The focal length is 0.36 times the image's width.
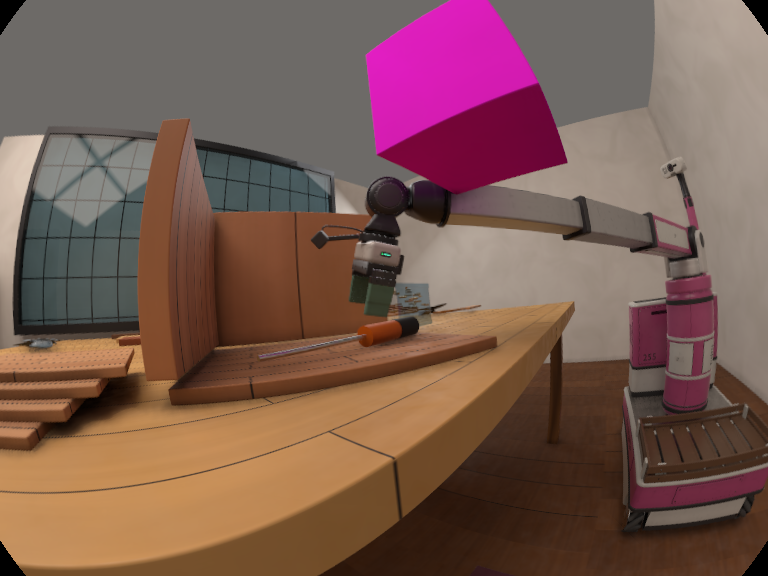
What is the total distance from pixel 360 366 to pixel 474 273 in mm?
3123

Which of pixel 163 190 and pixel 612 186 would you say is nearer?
pixel 163 190

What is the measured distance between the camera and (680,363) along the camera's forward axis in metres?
0.564

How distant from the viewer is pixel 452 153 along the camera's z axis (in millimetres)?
308

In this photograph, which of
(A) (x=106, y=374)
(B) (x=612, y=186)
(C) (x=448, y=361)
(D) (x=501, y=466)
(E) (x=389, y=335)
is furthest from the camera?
(B) (x=612, y=186)

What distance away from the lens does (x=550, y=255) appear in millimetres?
2573

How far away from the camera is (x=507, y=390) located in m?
0.266

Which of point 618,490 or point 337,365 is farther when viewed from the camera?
point 618,490

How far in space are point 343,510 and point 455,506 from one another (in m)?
1.083

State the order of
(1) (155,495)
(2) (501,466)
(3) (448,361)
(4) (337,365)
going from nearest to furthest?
(1) (155,495) < (4) (337,365) < (3) (448,361) < (2) (501,466)

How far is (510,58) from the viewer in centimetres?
18.2

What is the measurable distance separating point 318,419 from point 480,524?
0.973m

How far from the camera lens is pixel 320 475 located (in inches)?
4.53

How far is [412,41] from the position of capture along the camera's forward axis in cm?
25.8

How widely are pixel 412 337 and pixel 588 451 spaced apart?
1.235 metres

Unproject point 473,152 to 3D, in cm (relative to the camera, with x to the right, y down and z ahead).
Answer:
(11.2, -16.9, 30.5)

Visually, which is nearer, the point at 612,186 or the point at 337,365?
the point at 337,365

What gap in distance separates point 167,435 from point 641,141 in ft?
11.951

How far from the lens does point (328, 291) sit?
2.101ft

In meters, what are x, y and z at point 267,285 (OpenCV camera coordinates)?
(-0.258, -0.006, 0.576)

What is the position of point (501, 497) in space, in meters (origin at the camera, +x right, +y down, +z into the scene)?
(0.469, 0.836, 0.814)

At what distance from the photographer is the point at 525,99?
0.195m

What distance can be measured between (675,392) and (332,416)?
1233 mm
